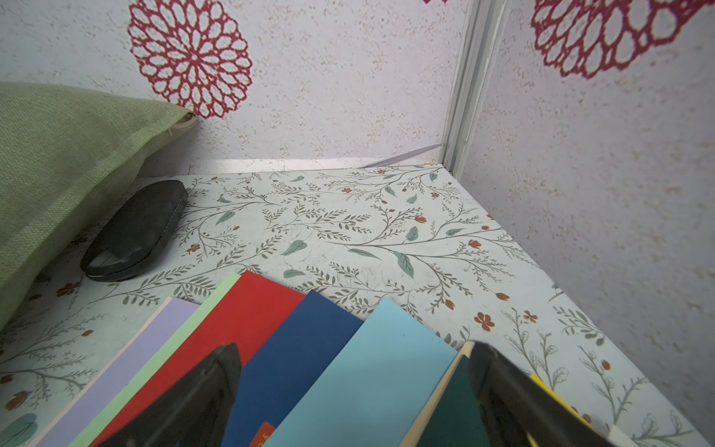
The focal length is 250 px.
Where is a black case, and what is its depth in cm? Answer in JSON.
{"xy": [134, 231], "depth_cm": 25.8}
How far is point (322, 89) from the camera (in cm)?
44.1
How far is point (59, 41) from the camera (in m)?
0.358
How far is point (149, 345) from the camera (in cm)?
20.3
